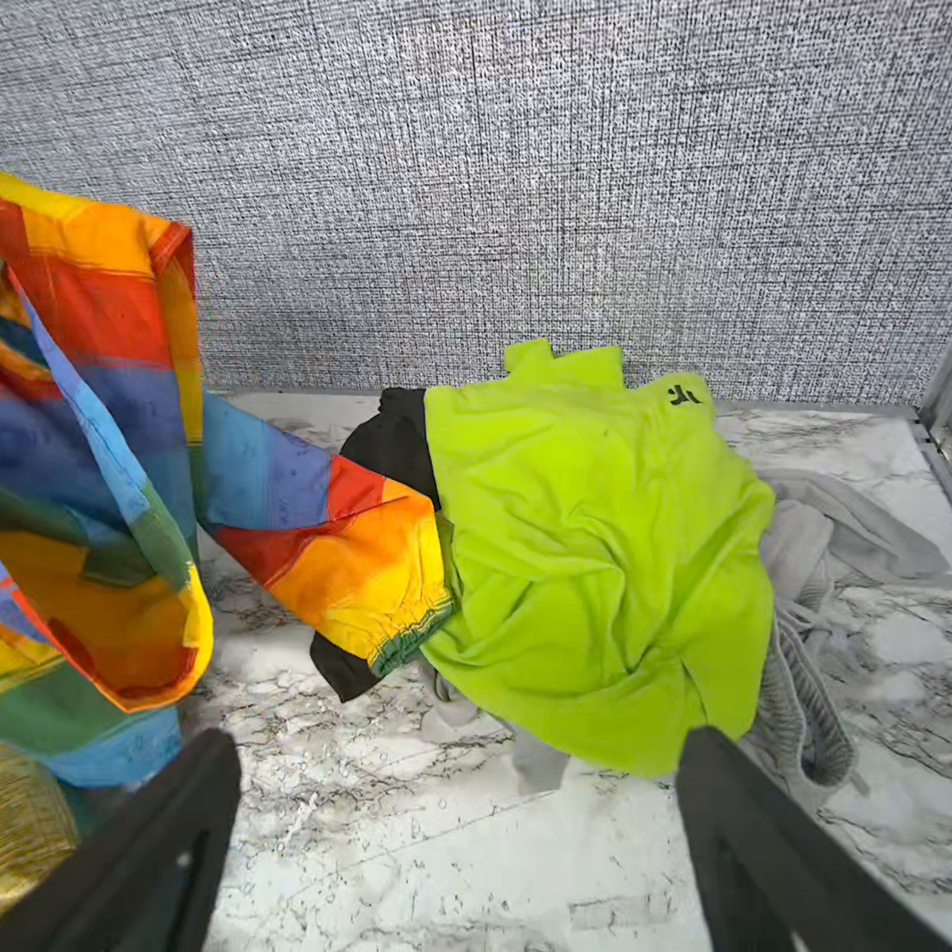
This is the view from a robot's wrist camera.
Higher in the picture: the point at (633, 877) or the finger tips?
The finger tips.
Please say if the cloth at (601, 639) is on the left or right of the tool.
Right.
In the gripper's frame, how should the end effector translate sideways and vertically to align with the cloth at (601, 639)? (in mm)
Right: 93 mm, down: 163 mm.
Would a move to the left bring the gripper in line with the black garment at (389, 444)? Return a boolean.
True
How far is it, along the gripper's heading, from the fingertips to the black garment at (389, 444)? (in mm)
402 mm.
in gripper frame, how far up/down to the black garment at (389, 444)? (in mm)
Down: 131 mm.
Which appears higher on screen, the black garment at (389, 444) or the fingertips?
The black garment at (389, 444).
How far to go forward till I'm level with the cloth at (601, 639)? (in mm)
194 mm.
